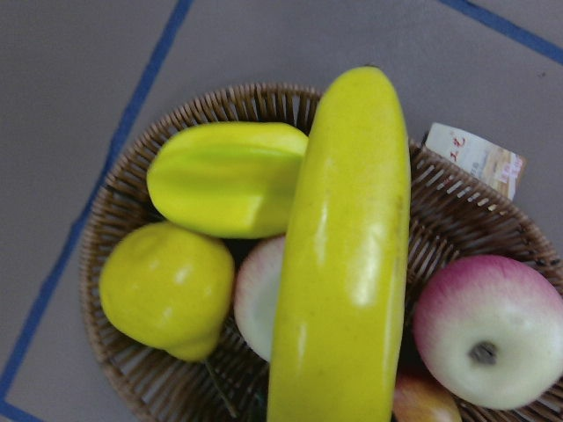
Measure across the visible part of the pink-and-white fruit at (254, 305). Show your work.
Real span ≈ 5.7 cm
Edges: (249, 346), (263, 240)
Apparent span = √((263 − 249)² + (346 − 240)²) = 107 px
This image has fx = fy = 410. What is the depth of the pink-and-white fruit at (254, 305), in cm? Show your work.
Depth = focal length × real span ÷ apparent span = 410 × 5.7 ÷ 107 = 21.8 cm
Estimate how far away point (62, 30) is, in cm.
29.8
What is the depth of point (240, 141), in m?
0.21
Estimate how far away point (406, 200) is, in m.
0.14
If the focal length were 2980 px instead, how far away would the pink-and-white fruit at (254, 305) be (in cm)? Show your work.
Depth = focal length × real span ÷ apparent span = 2980 × 5.7 ÷ 107 = 158.7 cm
